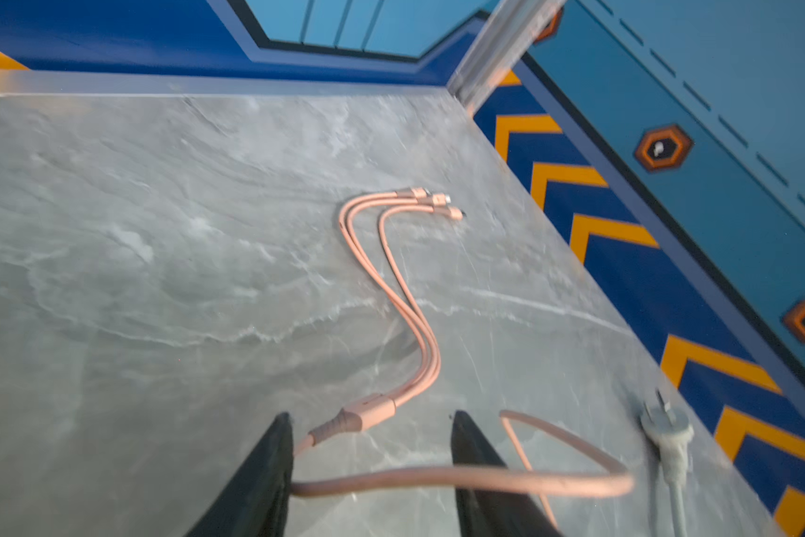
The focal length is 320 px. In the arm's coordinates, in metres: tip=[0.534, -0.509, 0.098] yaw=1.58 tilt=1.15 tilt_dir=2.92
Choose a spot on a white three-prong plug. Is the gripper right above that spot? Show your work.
White three-prong plug: pixel (670, 436)
Spot straight below the gripper: (305, 452)
Offset right in the picture ≈ 0.285 m
Offset up in the picture ≈ 0.017 m
Picture right, in the arm's axes = (cos(yaw), sin(yaw)) = (cos(1.58), sin(1.58)) = (-0.009, 1.000)
Picture up, in the arm's axes = (-sin(yaw), cos(yaw)) = (-1.000, -0.009)
Move = offset right × picture right + offset up × picture up = 0.285 × (-0.009, 1.000) + 0.017 × (-1.000, -0.009) = (-0.020, 0.285) m
Goal = tip + move = (0.534, -0.509) + (-0.020, 0.285) = (0.514, -0.224) m
Length of the move = √((-0.020)² + 0.285²) = 0.286 m
Lined up (within 0.02 m)? 0.286 ≥ 0.02, so no
